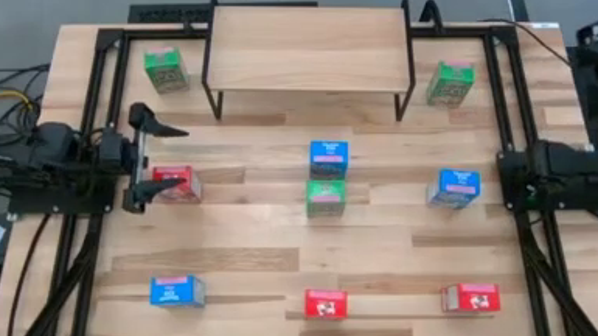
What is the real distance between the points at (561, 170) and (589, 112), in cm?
31.9
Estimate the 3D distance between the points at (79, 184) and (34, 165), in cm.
9.4
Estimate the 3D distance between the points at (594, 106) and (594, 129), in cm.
3.8
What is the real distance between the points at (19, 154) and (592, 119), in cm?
88.3
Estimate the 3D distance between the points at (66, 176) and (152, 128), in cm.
20.1
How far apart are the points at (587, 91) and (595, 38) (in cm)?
12.4
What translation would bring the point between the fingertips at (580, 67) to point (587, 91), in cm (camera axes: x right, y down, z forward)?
0.3, 2.8, -1.1
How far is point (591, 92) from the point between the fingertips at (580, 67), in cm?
3.2
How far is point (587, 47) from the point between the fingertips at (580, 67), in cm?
3.5
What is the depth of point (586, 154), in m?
0.91
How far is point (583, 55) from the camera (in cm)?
61.9
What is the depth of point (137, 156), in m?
0.84
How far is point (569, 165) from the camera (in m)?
0.89
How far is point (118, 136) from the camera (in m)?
0.78
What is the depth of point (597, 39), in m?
0.65
